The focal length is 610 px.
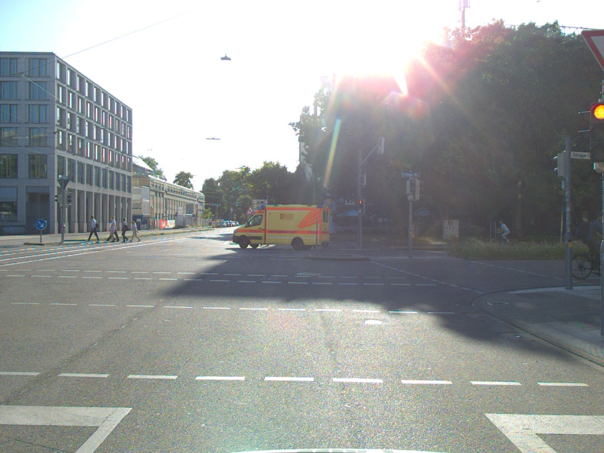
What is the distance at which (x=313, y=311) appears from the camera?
36.3 feet

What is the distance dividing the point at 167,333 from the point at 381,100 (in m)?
39.3

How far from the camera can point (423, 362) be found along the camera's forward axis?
7092mm

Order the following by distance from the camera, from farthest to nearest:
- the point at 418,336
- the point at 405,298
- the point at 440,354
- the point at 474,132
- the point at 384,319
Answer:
the point at 474,132 > the point at 405,298 > the point at 384,319 > the point at 418,336 > the point at 440,354

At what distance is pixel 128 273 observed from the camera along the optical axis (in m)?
17.8

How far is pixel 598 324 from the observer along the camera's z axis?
31.0ft

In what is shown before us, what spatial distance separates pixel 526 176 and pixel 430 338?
3675cm

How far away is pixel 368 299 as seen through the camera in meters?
13.1

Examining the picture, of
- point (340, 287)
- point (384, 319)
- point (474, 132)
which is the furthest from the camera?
point (474, 132)

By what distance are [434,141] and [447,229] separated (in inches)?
295

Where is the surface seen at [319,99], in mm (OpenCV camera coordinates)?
(1468, -10214, 51387)

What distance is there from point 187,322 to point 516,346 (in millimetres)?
4981

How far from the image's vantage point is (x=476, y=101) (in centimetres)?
4283

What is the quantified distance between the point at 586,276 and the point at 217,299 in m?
11.6

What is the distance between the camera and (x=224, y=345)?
7.91 metres

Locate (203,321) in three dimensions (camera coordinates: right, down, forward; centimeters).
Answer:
(-156, 143, 971)

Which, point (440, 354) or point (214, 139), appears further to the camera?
point (214, 139)

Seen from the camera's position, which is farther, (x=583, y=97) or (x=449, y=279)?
(x=583, y=97)

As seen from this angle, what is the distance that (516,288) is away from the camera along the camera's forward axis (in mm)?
15340

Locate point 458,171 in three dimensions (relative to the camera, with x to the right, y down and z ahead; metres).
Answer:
(11.61, -3.86, 45.17)

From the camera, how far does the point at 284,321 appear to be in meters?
9.83

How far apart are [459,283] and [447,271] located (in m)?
3.15

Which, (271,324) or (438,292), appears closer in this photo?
(271,324)
